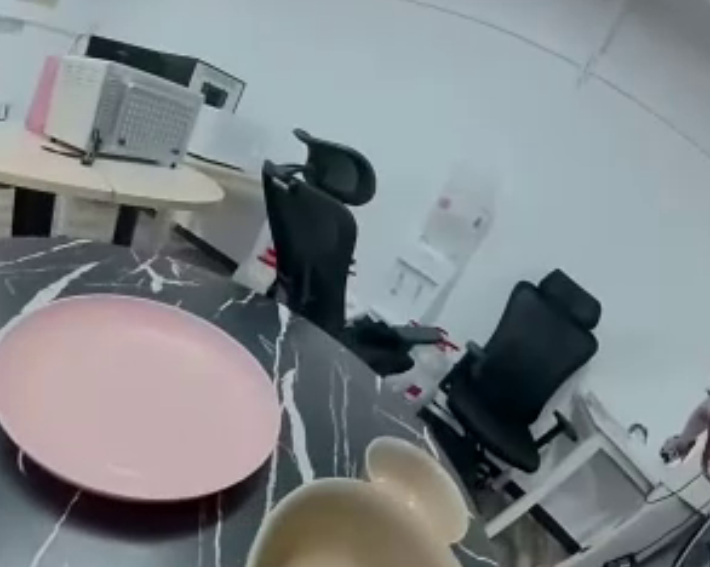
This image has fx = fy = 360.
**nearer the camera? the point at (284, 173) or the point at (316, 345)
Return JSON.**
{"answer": "point at (316, 345)"}

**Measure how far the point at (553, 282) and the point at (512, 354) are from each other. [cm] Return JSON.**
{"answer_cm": 42}

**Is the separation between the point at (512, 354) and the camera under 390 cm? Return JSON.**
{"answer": true}

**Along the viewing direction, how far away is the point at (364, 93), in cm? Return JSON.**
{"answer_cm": 229}

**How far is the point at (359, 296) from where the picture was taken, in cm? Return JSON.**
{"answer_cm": 226}

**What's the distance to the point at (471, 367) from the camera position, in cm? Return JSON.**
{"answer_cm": 180}

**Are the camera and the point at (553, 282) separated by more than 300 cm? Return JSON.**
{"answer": false}

